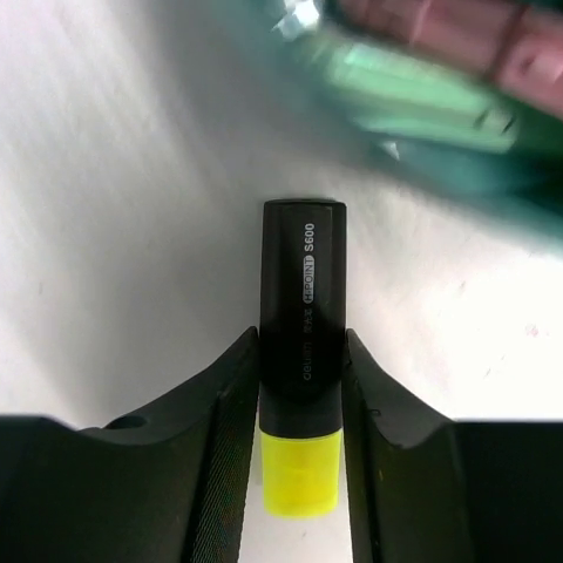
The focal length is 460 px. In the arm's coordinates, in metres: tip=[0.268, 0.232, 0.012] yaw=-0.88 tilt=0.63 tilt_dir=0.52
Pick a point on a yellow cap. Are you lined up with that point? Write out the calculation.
Yellow cap: at (300, 476)
Where the gripper would land if it went straight down: (301, 339)
Offset right in the image ≈ -0.002 m
Offset up in the image ≈ -0.029 m
Image right, in the arm's axes = (cos(yaw), sin(yaw)) = (cos(-0.88), sin(-0.88)) = (0.637, -0.771)
Image up, in the arm's axes = (-sin(yaw), cos(yaw)) = (0.771, 0.637)
Move = offset right * image right + offset up * image up = -0.002 * (0.637, -0.771) + (-0.029) * (0.771, 0.637) = (-0.024, -0.017) m
Goal = tip + move = (0.268, 0.232) + (-0.024, -0.017) = (0.244, 0.215) m
Distance to move = sqrt((-0.024)^2 + (-0.017)^2) = 0.029 m
Lined up (within 0.02 m)? 0.029 >= 0.02, so no
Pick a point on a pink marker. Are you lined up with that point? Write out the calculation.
Pink marker: at (555, 70)
Where the gripper would land if it went straight down: (301, 339)
Offset right in the image ≈ 0.039 m
Offset up in the image ≈ 0.071 m
Image right, in the arm's axes = (cos(yaw), sin(yaw)) = (cos(-0.88), sin(-0.88)) = (0.637, -0.771)
Image up, in the arm's axes = (-sin(yaw), cos(yaw)) = (0.771, 0.637)
Move = offset right * image right + offset up * image up = 0.039 * (0.637, -0.771) + 0.071 * (0.771, 0.637) = (0.080, 0.015) m
Goal = tip + move = (0.268, 0.232) + (0.080, 0.015) = (0.348, 0.247) m
Distance to move = sqrt(0.080^2 + 0.015^2) = 0.081 m
Lined up (within 0.02 m)? 0.081 >= 0.02, so no
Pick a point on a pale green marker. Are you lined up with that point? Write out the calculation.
Pale green marker: at (414, 100)
Where the gripper would land if it went straight down: (301, 339)
Offset right in the image ≈ 0.018 m
Offset up in the image ≈ 0.067 m
Image right, in the arm's axes = (cos(yaw), sin(yaw)) = (cos(-0.88), sin(-0.88)) = (0.637, -0.771)
Image up, in the arm's axes = (-sin(yaw), cos(yaw)) = (0.771, 0.637)
Move = offset right * image right + offset up * image up = 0.018 * (0.637, -0.771) + 0.067 * (0.771, 0.637) = (0.063, 0.029) m
Goal = tip + move = (0.268, 0.232) + (0.063, 0.029) = (0.331, 0.261) m
Distance to move = sqrt(0.063^2 + 0.029^2) = 0.069 m
Lined up (within 0.02 m)? 0.069 >= 0.02, so no
